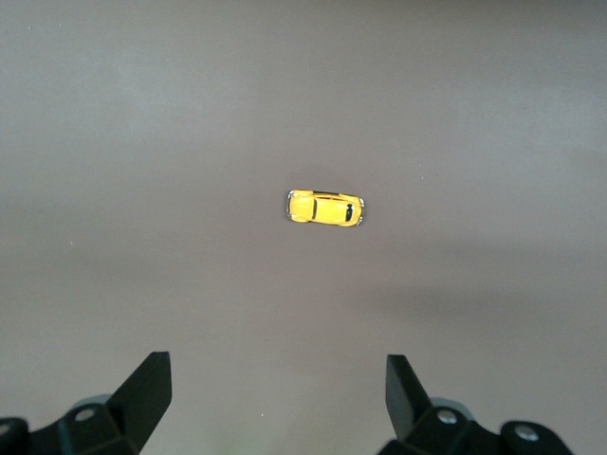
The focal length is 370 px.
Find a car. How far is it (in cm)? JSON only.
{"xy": [323, 206], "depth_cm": 52.2}
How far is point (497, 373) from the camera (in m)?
0.601
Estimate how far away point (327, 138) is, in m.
0.537
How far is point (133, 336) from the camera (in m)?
0.610
